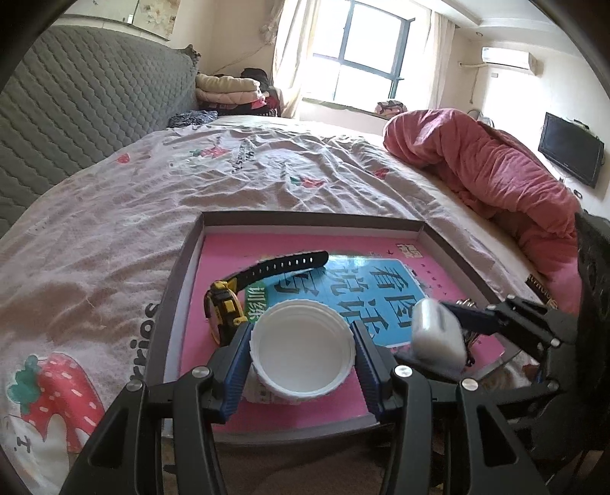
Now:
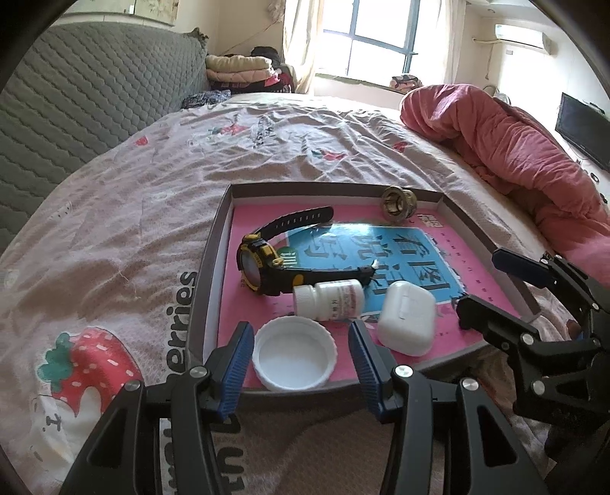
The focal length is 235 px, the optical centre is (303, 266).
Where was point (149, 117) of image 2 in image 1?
[135, 133]
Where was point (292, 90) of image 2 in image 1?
[279, 113]
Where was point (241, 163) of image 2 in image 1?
[217, 188]
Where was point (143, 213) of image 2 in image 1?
[115, 236]
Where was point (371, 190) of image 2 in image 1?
[349, 220]
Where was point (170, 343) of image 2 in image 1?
[132, 378]
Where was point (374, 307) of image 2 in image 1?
hidden
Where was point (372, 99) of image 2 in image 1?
[356, 125]
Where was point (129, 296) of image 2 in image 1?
[96, 324]
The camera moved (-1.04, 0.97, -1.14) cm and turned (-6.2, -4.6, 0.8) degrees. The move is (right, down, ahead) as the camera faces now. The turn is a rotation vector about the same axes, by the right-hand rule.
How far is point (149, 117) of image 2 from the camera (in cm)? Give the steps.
Match in image 1: (135, 133)
Lens distortion: too large to triangulate
Estimated depth ≈ 66.1 cm
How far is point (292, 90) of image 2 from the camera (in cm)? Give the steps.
Match in image 1: (279, 113)
Lens distortion: too large to triangulate
Estimated depth ≈ 189.0 cm
